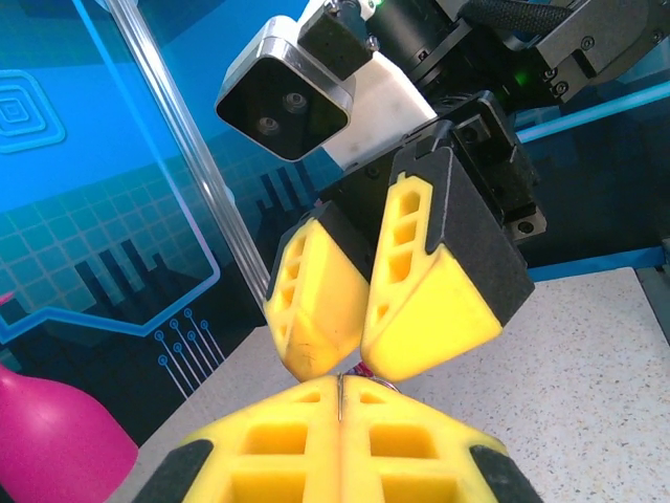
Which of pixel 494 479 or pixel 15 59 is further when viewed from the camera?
pixel 15 59

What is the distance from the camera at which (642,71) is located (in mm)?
519

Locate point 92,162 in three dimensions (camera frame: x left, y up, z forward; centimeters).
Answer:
(40.5, 14.7, 67.5)

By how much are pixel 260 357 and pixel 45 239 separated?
1.296 ft

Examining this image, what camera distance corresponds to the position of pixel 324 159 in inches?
29.66

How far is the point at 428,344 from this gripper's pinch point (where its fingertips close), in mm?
32

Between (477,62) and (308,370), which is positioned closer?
(308,370)

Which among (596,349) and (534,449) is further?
(596,349)

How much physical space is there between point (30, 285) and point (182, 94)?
1.502 ft

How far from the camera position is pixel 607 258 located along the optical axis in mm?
613

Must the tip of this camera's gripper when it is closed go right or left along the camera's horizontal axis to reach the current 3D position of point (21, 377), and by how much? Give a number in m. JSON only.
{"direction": "left", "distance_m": 0.240}

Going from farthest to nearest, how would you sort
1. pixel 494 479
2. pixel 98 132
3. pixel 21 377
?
pixel 98 132
pixel 21 377
pixel 494 479

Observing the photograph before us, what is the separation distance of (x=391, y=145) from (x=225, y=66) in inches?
27.57

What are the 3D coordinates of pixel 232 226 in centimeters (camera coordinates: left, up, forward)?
(21.8, 5.1, 87.2)

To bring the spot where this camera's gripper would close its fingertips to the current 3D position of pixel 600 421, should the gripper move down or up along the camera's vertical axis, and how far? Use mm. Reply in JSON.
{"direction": "down", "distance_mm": 119}

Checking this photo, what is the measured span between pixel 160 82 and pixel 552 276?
31.12 inches

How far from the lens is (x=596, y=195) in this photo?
1.951ft

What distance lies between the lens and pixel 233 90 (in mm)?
144

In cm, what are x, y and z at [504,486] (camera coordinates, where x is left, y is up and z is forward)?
(-2.3, -3.2, 5.5)

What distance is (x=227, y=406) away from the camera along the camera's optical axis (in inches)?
25.52

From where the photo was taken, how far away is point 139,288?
2.296 feet

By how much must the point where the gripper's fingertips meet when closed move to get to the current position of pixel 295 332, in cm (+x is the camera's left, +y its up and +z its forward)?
(1.5, 0.6, 4.9)

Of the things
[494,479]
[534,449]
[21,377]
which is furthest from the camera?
[534,449]

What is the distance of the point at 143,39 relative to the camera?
2.537 feet

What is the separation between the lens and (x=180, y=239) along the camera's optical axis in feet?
2.596

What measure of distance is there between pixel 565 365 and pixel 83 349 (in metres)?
0.649

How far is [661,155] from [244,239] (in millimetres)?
730
